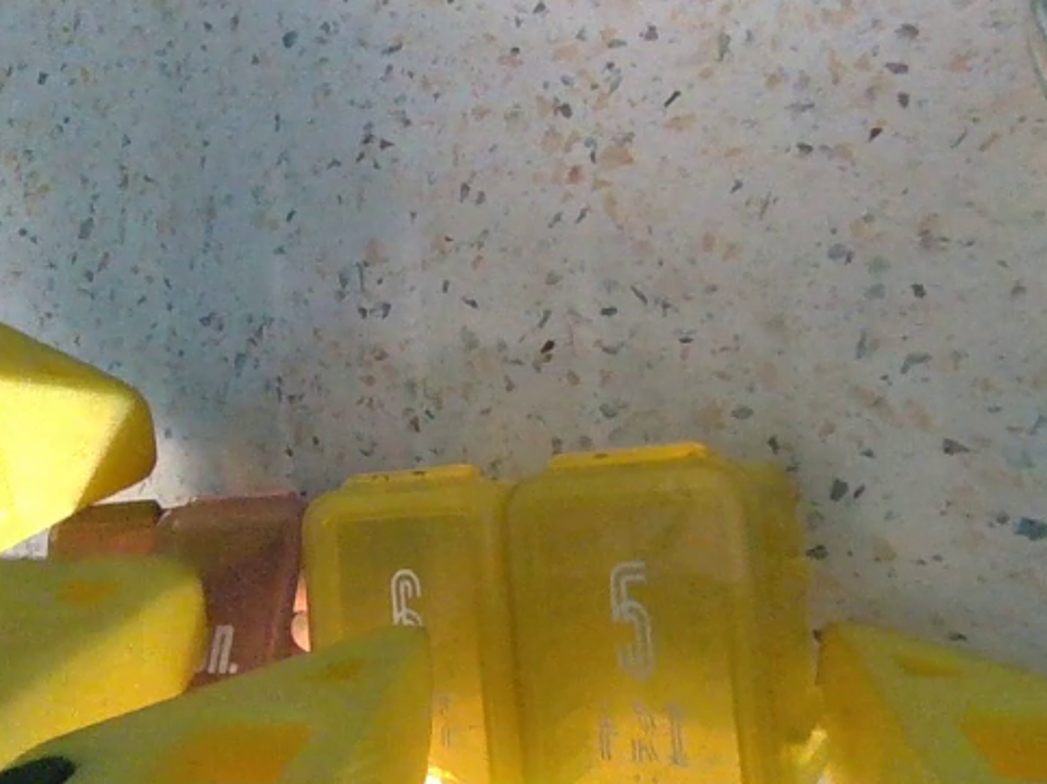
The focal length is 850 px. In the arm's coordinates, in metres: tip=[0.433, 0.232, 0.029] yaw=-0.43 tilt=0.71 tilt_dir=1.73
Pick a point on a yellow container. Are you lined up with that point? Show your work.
Yellow container: at (644, 680)
Spot straight below the gripper: (626, 667)
Gap right in the image ~ 0.005 m
Gap up in the image ~ 0.000 m
Image right, in the arm's axes = (cos(yaw), sin(yaw)) = (cos(-0.43), sin(-0.43)) = (0.909, -0.417)
Image up, in the arm's axes = (-sin(yaw), cos(yaw)) = (0.417, 0.909)
Move = gap right * image right + gap up * image up = 0.005 * (0.909, -0.417) + 0.000 * (0.417, 0.909) = (0.005, -0.002) m
Goal = tip + move = (0.433, 0.232) + (0.005, -0.002) = (0.438, 0.230) m
Length of the move = sqrt(0.005**2 + (-0.002)**2) = 0.005 m
Lined up (within 0.02 m)? 0.005 < 0.02, so yes
